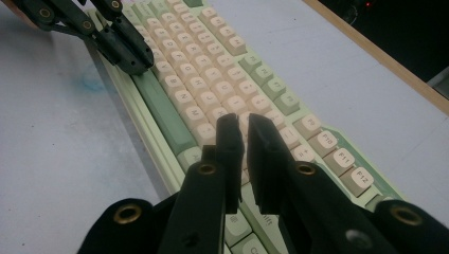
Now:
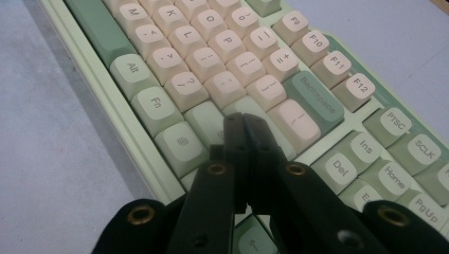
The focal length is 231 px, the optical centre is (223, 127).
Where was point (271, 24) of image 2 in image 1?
[292, 122]
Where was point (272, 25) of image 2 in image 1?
[293, 123]
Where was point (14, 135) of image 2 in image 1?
[104, 204]
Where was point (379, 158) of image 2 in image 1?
hidden
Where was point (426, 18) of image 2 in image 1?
[412, 106]
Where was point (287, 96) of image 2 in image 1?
hidden
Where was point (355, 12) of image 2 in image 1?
[355, 100]
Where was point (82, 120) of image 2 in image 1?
[150, 192]
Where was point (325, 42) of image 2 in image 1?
[334, 140]
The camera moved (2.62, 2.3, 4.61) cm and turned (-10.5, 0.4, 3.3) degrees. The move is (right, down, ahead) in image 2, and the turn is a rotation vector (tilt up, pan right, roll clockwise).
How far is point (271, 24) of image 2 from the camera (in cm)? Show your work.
Match in image 1: (292, 122)
Lens distortion: small
With the camera's turn undone = (292, 122) rotated by (10.5, -0.4, -3.3) degrees = (290, 75)
Shift in y = 75 - 24 = 51 px
Pixels from centre = 75 - 127 = -52 px
Depth = (focal length * move down - pixels from centre * move ahead) / shift = (231 * 2.3 - (-52) * 4.61) / 51 = (531.3 - (-239.72)) / 51 = 771.02 / 51 = 15.1 cm
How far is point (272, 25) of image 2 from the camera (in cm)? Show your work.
Match in image 1: (293, 123)
Lens distortion: small
With the camera's turn undone = (293, 123) rotated by (10.5, -0.4, -3.3) degrees = (291, 76)
Shift in y = 76 - 25 = 51 px
Pixels from centre = 76 - 127 = -51 px
Depth = (focal length * move down - pixels from centre * move ahead) / shift = (231 * 2.3 - (-51) * 4.61) / 51 = (531.3 - (-235.11)) / 51 = 766.41 / 51 = 15.0 cm
